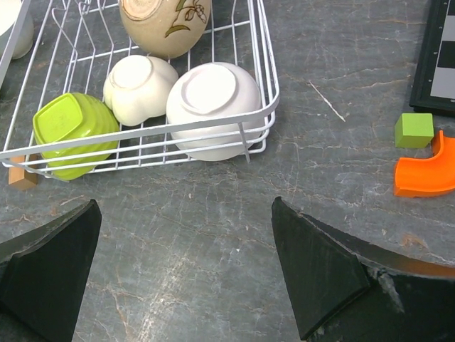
From the camera's perspective, if the gripper moves sideways to knock the green cube near [414, 132] aside, is the gripper side closest to the green cube near [414, 132] its right or left? right
If the green cube near [414, 132] slid a bit rightward in the camera's view, would the room between it and the gripper become smaller or larger? larger
